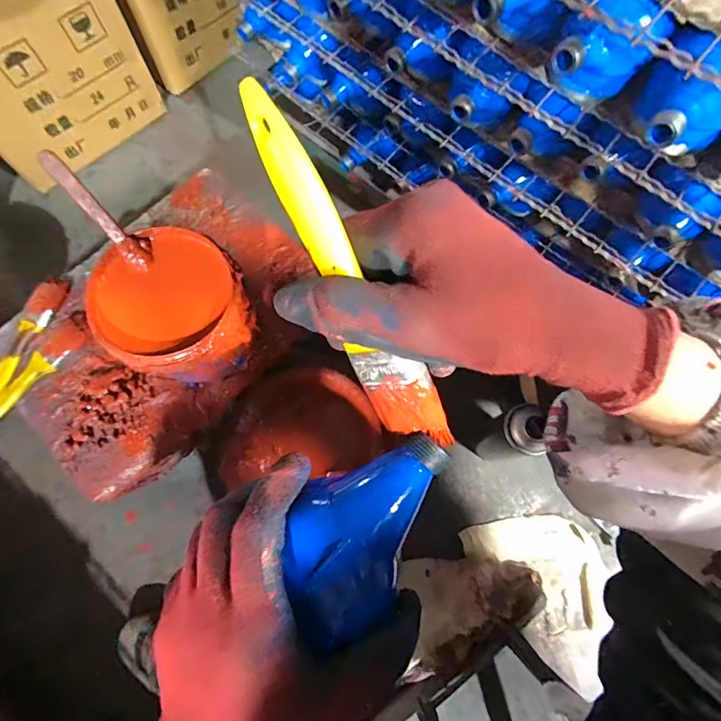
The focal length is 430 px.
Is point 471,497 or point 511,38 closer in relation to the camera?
point 511,38

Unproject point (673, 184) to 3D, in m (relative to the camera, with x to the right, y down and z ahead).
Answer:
(0.308, -0.174, 0.423)

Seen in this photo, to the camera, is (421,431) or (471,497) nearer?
(421,431)

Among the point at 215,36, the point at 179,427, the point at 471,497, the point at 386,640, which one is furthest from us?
the point at 215,36

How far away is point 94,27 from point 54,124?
6.56 inches

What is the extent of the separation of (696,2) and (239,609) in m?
0.49

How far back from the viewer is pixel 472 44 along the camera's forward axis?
1.449 feet

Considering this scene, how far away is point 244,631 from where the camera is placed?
0.547 ft

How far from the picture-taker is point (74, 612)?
690 millimetres

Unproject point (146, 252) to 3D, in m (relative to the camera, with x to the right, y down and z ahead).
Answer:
(-0.215, -0.109, 0.431)

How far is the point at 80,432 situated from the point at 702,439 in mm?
560

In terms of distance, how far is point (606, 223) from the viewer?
49.7cm

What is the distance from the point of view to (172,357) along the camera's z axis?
40.2cm

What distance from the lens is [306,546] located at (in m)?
0.20

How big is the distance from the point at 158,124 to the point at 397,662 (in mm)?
982

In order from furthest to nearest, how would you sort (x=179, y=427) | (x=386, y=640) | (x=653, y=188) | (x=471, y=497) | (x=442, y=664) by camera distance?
1. (x=471, y=497)
2. (x=442, y=664)
3. (x=179, y=427)
4. (x=653, y=188)
5. (x=386, y=640)

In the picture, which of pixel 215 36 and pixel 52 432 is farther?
pixel 215 36

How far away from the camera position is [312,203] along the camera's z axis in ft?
0.56

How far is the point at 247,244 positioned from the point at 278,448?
0.30 meters

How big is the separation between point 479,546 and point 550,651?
0.17 m

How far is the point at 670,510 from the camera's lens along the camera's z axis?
0.638 ft

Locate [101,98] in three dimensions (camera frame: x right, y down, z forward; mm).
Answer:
(-445, -451, 737)

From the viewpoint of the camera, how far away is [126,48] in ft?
2.32
